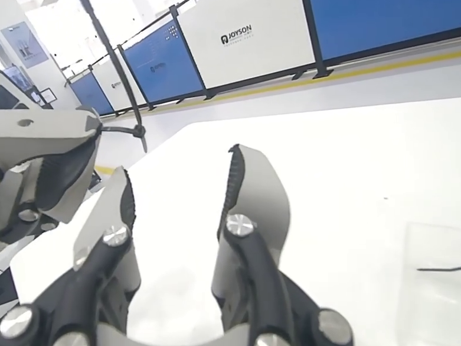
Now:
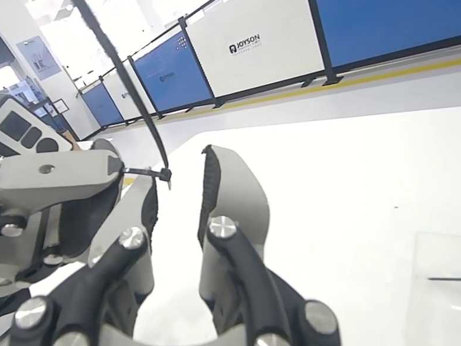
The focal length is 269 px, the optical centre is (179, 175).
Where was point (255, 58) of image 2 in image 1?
[246, 49]
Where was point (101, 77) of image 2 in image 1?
[90, 66]
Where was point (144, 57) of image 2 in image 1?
[135, 46]
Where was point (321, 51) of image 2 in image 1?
[313, 43]
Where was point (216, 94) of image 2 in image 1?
[207, 85]
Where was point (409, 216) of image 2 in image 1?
[399, 207]
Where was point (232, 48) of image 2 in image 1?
[224, 38]
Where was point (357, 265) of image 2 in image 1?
[348, 256]
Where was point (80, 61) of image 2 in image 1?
[68, 49]
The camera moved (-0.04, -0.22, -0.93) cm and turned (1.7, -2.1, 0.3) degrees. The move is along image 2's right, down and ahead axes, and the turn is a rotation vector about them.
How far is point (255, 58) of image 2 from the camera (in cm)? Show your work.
Same point in image 1: (246, 49)
Lens distortion: small
Without the rotation = (246, 49) rotated by (-1.7, 2.1, -0.3) degrees = (255, 57)
Parallax in y = 57 - 58 = -1 px, too small to triangulate
Estimated depth ~ 253.3 cm
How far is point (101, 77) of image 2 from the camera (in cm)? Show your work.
Same point in image 1: (90, 66)
Lens distortion: small
Without the rotation = (90, 66) rotated by (-1.7, 2.1, -0.3) degrees = (101, 77)
Parallax in x = 101 - 101 = 0 px, too small to triangulate
Estimated depth ~ 417.3 cm
